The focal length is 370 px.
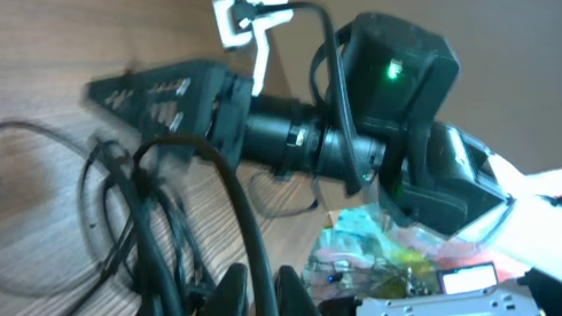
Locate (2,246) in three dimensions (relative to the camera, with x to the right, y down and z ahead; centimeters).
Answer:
(-20.1, 6.4, 25.8)

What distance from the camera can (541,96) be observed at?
801 millimetres

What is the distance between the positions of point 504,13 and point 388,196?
71.9 cm

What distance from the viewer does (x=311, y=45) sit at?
3.035 ft

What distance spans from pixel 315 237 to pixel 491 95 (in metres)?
0.503

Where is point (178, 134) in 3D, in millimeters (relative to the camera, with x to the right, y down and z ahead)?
(-60, -14, 214)

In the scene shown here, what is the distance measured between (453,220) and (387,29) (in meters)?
0.140

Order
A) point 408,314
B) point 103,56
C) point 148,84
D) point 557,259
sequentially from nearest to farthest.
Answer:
point 148,84 → point 557,259 → point 103,56 → point 408,314

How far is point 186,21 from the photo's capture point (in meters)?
0.563

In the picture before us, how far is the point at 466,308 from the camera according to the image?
1.385 feet

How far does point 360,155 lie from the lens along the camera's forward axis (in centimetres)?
26.8

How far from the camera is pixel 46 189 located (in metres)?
0.298

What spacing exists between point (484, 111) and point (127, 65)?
758mm

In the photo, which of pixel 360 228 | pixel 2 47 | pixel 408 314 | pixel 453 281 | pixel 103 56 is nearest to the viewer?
pixel 2 47

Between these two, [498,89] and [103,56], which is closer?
[103,56]

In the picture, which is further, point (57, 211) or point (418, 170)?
point (57, 211)

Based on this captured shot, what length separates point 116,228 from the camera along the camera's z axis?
0.350 m

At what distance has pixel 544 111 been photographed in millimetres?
808

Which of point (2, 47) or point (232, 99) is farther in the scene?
point (2, 47)

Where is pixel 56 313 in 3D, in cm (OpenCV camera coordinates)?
(-17.7, 12.2, 28.4)

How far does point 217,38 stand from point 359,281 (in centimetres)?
228.7

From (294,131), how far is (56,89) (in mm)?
228

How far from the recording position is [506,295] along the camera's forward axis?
0.412 metres
